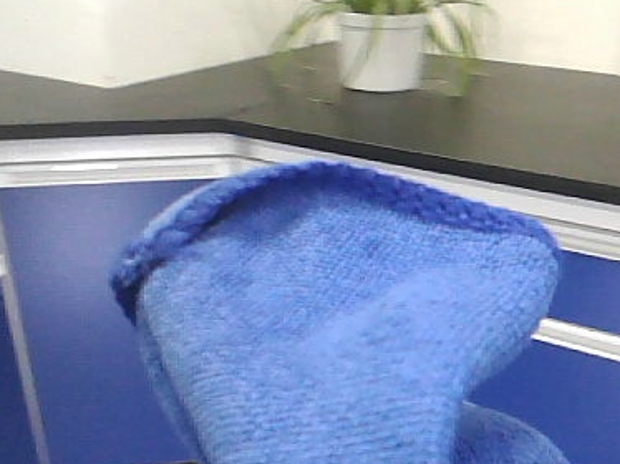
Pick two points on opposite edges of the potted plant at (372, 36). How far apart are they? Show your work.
Actual span ~ 37.7 cm
Opposite edges: (279, 36), (476, 36)
Span in pixels = 476 - 279 = 197 px
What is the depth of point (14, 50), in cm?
149.4
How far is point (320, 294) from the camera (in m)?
0.12
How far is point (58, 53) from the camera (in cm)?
144.4
